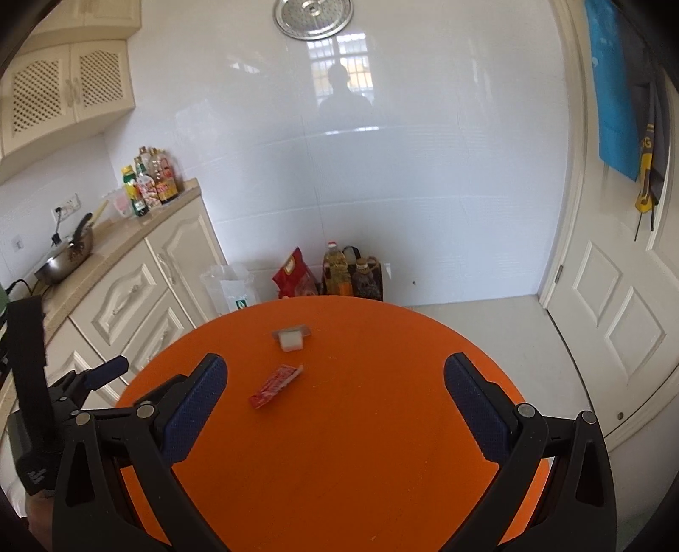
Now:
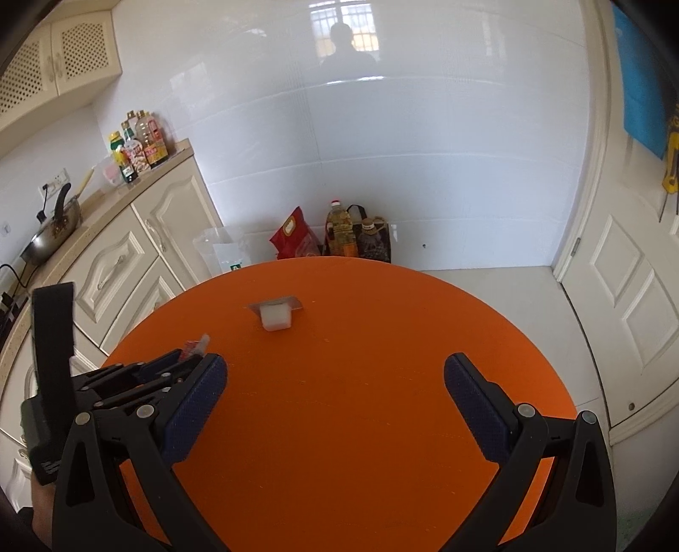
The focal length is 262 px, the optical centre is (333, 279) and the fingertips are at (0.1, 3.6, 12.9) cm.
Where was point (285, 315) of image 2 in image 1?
[297, 340]
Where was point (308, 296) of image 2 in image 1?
[314, 326]
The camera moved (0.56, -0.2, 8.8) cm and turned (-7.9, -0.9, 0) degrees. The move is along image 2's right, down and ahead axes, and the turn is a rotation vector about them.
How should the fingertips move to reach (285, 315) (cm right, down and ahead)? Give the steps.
Match in image 1: (297, 340)
Lens distortion: small
Without the rotation = (297, 340) rotated by (7.9, 0.9, 0) degrees = (302, 303)
Shift in x = 302 - 285 = 17 px
Pixels from centre = 302 - 333 = -31 px
Depth = (focal length * move right - pixels from centre * move ahead) / shift = (262 * 0.56 - (-31) * 8.8) / 17 = (146.72 - (-272.8)) / 17 = 419.52 / 17 = 24.7 cm
Right of the camera = (x - centre x) * depth / focal length = (285 - 333) * 24.7 / 262 = -4.5 cm
Down from the camera = (y - centre y) * depth / focal length = (315 - 279) * 24.7 / 262 = 3.4 cm
From the fingertips = (right, down, depth) - fingertips = (-4.5, 3.4, 24.7) - (0.1, 3.6, 12.9) = (-4.6, -0.2, 11.8) cm
Between the fingers? no
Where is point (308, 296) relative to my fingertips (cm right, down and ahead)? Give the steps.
Match in image 1: (314, 326)
Lens distortion: small
Without the rotation = (314, 326) rotated by (7.9, 0.9, 0) degrees = (318, 289)
Shift in x = 318 - 308 = 10 px
Pixels from centre = 318 - 333 = -15 px
Depth = (focal length * move right - pixels from centre * move ahead) / shift = (262 * 0.56 - (-15) * 8.8) / 10 = (146.72 - (-132)) / 10 = 278.72 / 10 = 27.9 cm
Right of the camera = (x - centre x) * depth / focal length = (308 - 333) * 27.9 / 262 = -2.7 cm
Down from the camera = (y - centre y) * depth / focal length = (296 - 279) * 27.9 / 262 = 1.8 cm
From the fingertips = (right, down, depth) - fingertips = (-2.7, 1.8, 27.9) - (0.1, 3.6, 12.9) = (-2.8, -1.8, 15.0) cm
Between the fingers? no
